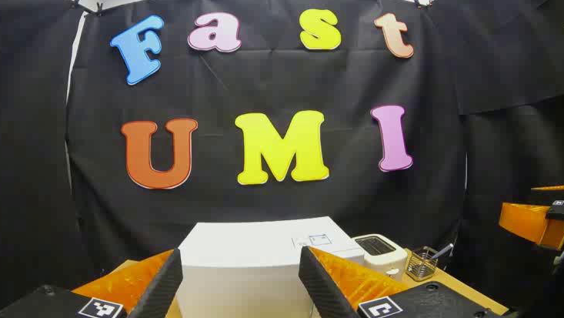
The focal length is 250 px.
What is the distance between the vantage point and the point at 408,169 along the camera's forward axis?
3.046 ft

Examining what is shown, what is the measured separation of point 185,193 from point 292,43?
31.11 inches

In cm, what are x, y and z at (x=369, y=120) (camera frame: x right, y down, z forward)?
(35.2, -16.6, 92.2)

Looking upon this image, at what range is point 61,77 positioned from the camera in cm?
62.7

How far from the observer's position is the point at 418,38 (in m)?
0.931

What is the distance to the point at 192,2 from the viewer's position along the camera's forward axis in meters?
0.837

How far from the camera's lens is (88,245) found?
2.422 feet

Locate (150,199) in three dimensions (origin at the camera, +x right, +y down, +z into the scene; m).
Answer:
(-0.483, 0.182, 0.812)

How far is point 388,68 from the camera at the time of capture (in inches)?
36.37

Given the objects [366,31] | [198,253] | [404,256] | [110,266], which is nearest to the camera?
[198,253]

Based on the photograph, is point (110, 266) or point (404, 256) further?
point (110, 266)

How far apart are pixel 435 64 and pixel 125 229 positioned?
155.5cm

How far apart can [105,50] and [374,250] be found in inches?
50.51

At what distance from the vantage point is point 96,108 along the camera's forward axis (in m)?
0.747

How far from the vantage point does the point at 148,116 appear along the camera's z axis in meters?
0.815

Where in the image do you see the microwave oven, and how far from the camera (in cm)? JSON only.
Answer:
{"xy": [255, 282], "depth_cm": 41.4}

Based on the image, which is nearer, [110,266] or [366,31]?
[110,266]

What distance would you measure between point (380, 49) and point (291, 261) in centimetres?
99.7
